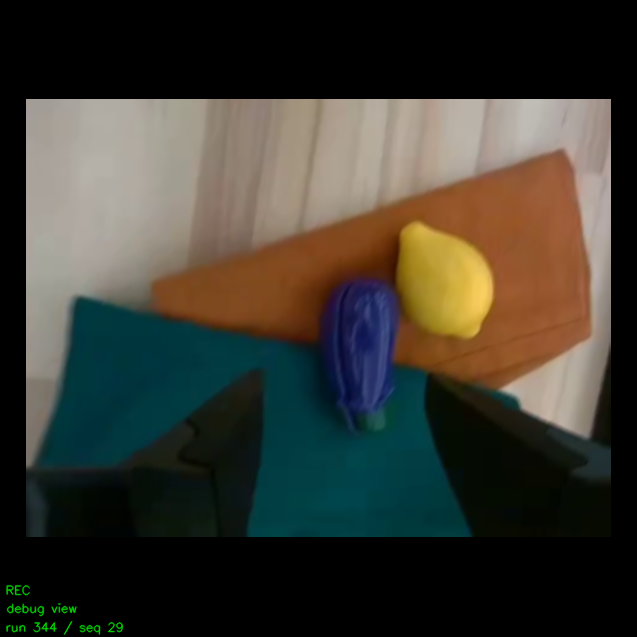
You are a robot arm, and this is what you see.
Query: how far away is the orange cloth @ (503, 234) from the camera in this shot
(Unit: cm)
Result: About 22.2 centimetres
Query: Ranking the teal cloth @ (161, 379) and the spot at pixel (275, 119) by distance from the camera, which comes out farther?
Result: The spot at pixel (275, 119)
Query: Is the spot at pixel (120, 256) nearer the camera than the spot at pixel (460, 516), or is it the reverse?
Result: The spot at pixel (120, 256)
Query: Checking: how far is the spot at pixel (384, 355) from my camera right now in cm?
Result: About 17.9 centimetres
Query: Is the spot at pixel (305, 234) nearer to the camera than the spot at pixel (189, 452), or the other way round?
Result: The spot at pixel (189, 452)
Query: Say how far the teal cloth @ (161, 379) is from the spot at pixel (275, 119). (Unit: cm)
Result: About 13.0 centimetres
